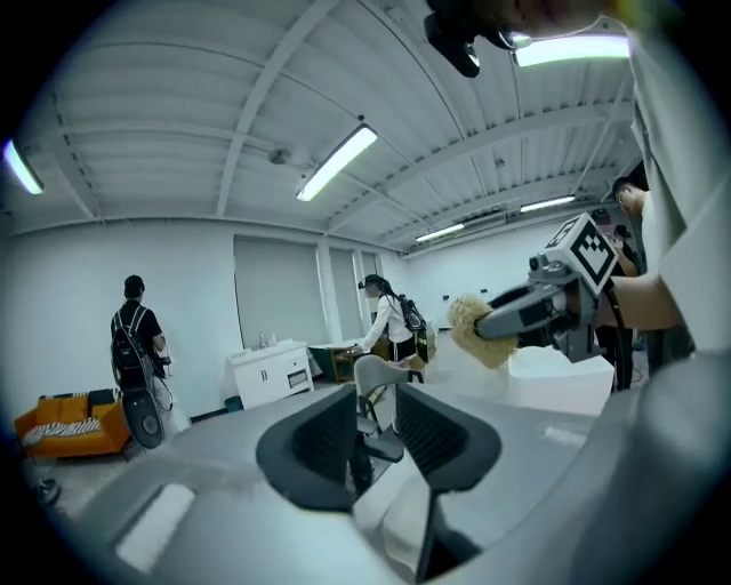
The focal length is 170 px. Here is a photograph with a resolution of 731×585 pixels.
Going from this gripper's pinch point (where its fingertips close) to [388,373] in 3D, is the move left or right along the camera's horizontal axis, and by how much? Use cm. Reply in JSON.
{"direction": "right", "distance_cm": 15.2}

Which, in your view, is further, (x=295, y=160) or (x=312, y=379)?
(x=312, y=379)

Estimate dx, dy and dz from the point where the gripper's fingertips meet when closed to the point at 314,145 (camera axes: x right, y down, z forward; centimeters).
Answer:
(-56.1, -159.4, 127.3)

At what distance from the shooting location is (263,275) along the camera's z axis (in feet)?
8.107

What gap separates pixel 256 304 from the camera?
2.343 m

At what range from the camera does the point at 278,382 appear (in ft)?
6.303

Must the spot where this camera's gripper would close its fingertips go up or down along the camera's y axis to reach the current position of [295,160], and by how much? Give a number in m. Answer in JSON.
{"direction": "up", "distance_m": 1.266}

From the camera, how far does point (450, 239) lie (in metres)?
4.038

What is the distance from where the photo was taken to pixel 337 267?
142.99 inches

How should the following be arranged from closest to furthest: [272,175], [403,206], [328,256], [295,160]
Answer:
[295,160]
[272,175]
[403,206]
[328,256]

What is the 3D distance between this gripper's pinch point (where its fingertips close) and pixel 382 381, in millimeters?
1337

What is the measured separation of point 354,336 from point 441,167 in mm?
3393

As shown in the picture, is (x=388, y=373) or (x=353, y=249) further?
(x=353, y=249)

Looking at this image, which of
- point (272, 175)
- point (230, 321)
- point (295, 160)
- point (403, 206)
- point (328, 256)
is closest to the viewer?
point (295, 160)

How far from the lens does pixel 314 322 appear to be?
10.064 feet

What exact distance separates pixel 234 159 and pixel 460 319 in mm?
2043

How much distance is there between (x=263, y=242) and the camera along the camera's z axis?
8.224ft

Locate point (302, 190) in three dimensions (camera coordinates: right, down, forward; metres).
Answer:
(-0.740, -1.179, 1.666)

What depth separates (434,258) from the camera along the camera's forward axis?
4526 mm

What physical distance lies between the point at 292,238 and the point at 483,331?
10.602ft

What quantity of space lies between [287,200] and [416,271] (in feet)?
12.309

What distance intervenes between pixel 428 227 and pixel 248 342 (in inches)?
157.31

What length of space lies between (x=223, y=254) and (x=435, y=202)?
142.32 inches

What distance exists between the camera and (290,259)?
2857 millimetres

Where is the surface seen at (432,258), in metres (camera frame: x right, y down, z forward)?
(1.760, -1.043, 4.561)

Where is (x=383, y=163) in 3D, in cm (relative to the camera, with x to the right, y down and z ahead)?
(17.7, -164.3, 182.3)

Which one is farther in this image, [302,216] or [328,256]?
[328,256]
